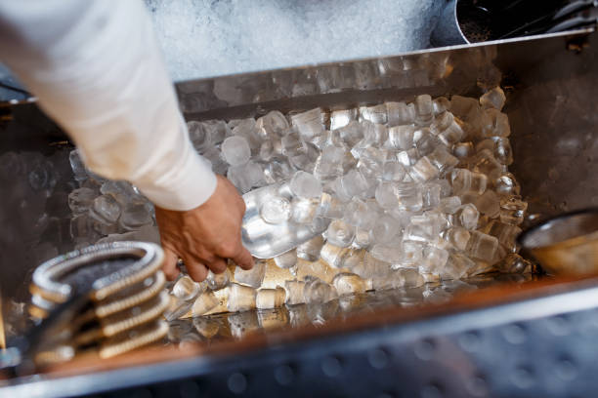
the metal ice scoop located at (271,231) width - 80 millimetres
